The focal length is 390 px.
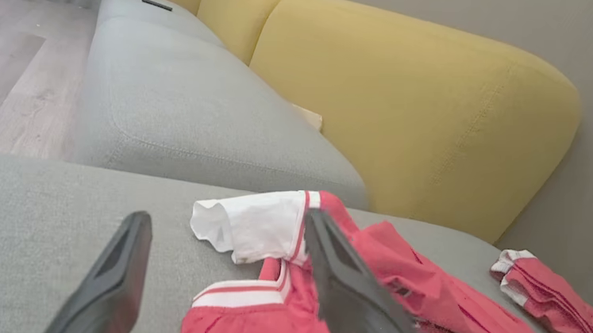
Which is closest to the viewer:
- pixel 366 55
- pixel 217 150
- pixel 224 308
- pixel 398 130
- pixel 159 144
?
pixel 224 308

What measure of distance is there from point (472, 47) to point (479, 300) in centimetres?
58.8

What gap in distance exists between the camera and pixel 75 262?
246mm

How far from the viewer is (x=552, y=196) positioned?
0.912 meters

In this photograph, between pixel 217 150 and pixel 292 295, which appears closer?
pixel 292 295

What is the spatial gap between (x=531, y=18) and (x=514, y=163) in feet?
1.433

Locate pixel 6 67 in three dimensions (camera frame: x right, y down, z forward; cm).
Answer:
(-116.6, -41.0, 140.3)

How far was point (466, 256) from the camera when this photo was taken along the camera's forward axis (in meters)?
0.598

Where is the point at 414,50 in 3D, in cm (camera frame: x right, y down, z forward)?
(25.2, -25.3, 92.1)

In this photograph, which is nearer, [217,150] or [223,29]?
[217,150]

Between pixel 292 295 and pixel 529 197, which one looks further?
pixel 529 197

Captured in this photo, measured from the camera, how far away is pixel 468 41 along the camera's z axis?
2.828ft

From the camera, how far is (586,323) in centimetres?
44.9

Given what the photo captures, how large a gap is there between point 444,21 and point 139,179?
3.800 feet

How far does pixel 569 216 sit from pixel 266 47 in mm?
1131

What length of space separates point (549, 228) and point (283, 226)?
2.598 ft

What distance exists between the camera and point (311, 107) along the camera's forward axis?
1.196 metres

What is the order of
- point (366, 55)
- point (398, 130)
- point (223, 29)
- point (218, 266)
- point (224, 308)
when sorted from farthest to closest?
1. point (223, 29)
2. point (366, 55)
3. point (398, 130)
4. point (218, 266)
5. point (224, 308)

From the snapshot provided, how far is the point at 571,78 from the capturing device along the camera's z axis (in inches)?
36.76

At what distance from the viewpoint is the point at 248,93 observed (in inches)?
38.89

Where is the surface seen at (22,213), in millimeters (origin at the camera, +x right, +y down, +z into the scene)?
(-211, 36, 267)

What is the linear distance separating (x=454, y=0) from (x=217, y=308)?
128.2 centimetres

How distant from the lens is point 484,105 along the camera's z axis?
2.523 ft
